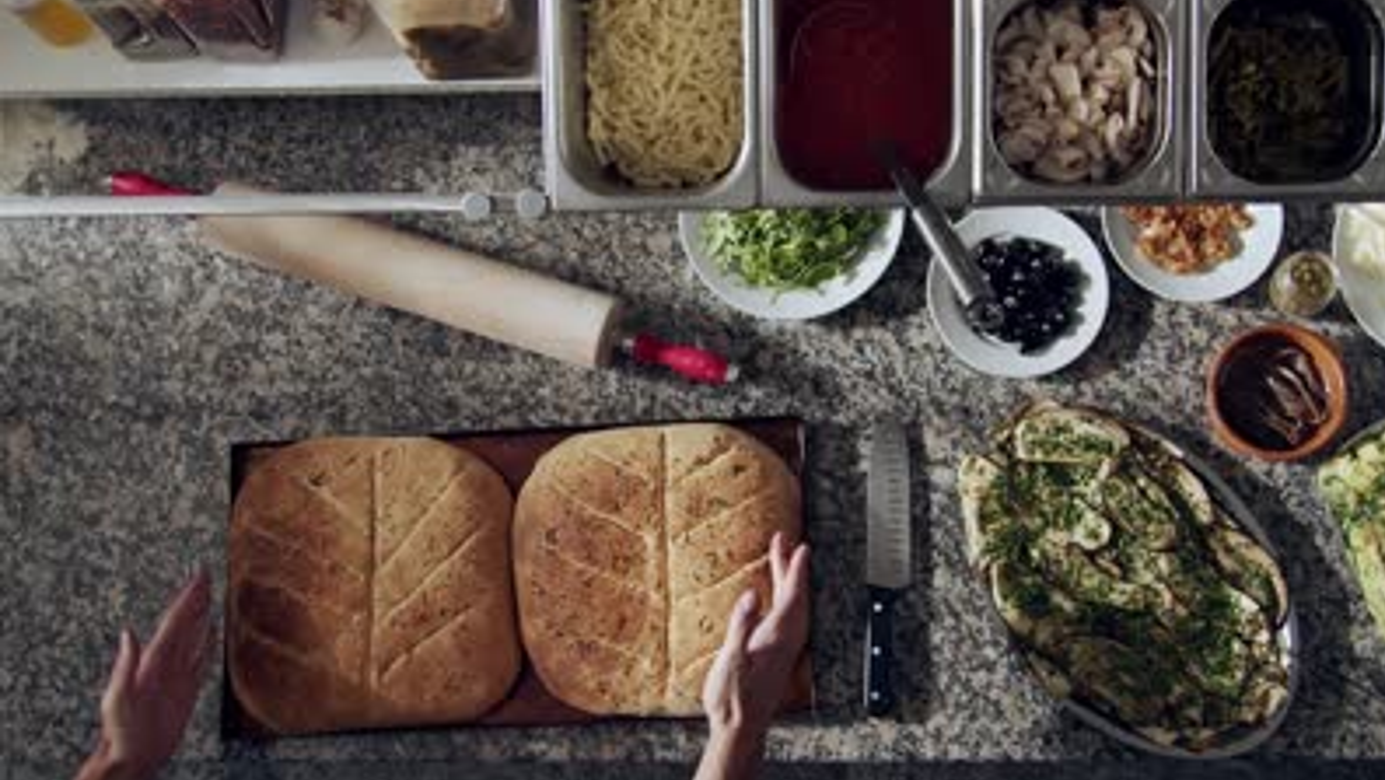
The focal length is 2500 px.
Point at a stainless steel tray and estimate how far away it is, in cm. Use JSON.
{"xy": [1285, 631], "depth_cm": 248.6}
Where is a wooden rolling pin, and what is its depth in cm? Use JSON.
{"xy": [435, 285], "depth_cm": 251.9}
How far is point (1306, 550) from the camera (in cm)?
254.2
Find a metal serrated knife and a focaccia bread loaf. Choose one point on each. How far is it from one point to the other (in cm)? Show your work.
Metal serrated knife: at (886, 557), depth ≈ 252.0 cm
Focaccia bread loaf: at (368, 585), depth ≈ 251.6 cm
Offset in the image plane ≈ 52.2 cm
Depth offset = 252.0 − 251.6 = 0.4 cm
Straight-line distance = √(offset in the image plane² + depth offset²) = √(52.2² + 0.4²) = 52.2 cm
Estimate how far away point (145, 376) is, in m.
2.589
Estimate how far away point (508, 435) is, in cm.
256.0
